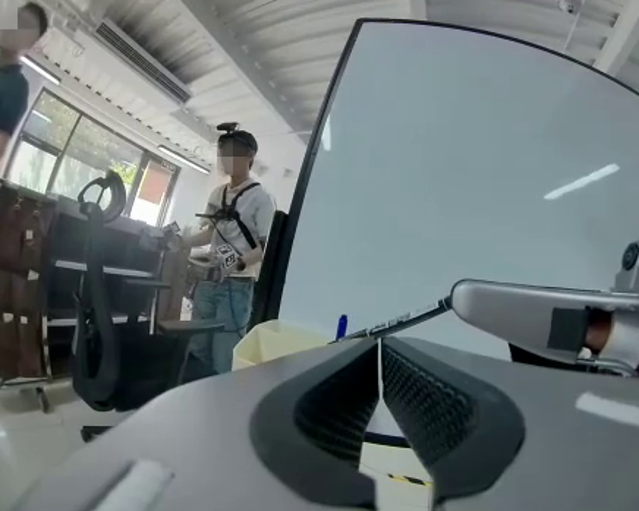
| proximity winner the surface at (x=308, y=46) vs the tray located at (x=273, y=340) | the tray located at (x=273, y=340) |
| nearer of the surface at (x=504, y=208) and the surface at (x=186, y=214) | the surface at (x=504, y=208) |
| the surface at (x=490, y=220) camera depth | 25.9 cm |
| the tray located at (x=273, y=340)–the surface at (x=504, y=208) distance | 38.6 cm |
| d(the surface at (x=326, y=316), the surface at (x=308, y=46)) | 236.2 cm |
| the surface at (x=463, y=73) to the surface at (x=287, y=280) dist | 52.5 cm |
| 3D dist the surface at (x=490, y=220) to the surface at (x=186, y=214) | 505.2 cm |
